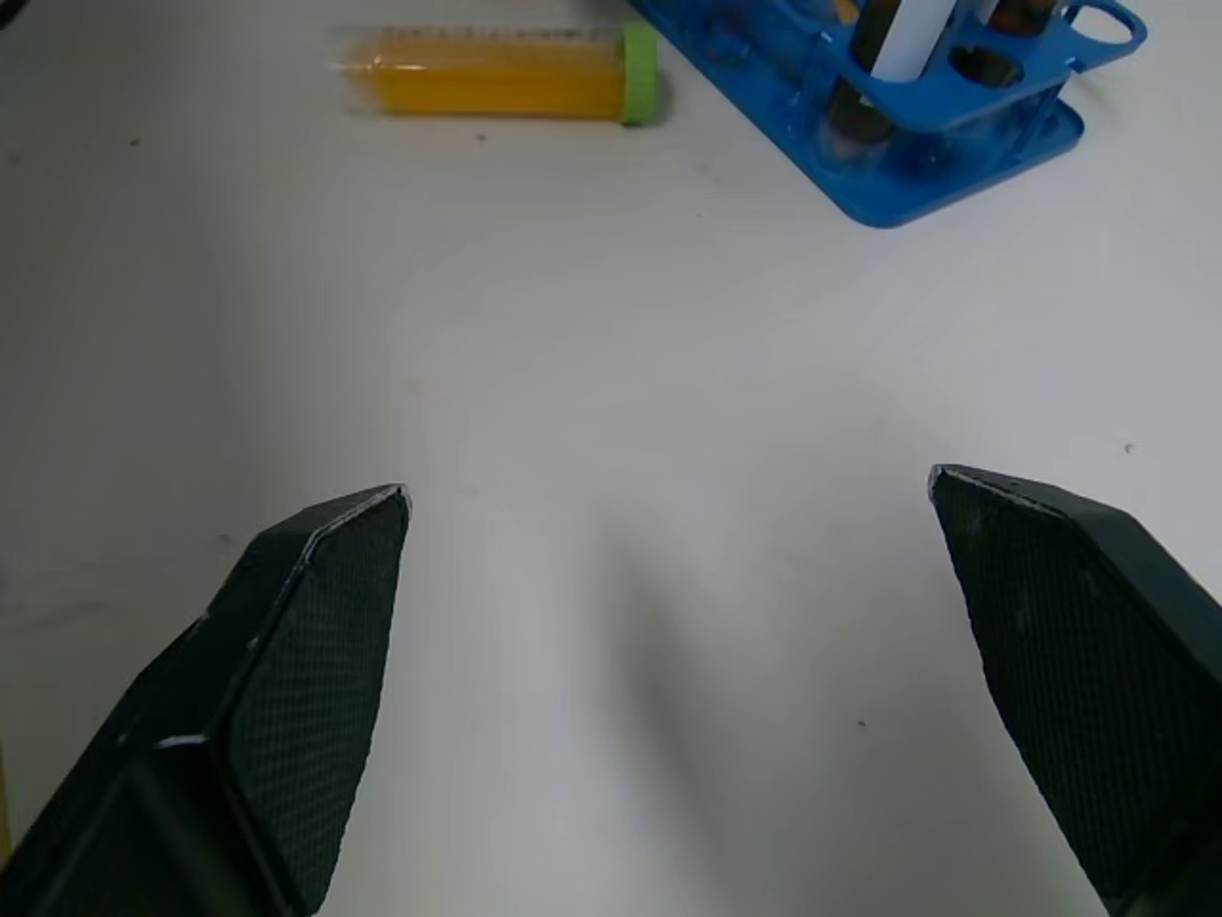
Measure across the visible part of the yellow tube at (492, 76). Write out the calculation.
Real span ≈ 11.0 cm
Edges: (350, 79), (654, 73)
Span in pixels = √((654 − 350)² + (79 − 73)²) = 304 px
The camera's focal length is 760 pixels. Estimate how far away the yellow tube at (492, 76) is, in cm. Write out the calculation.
Depth = focal length × real span ÷ span in pixels = 760 × 11.0 ÷ 304 = 27.5 cm
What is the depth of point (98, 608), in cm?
17.6
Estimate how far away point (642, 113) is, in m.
0.28
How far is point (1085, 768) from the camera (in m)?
0.07
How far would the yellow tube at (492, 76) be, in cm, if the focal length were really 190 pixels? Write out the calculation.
Depth = focal length × real span ÷ span in pixels = 190 × 11.0 ÷ 304 = 6.9 cm
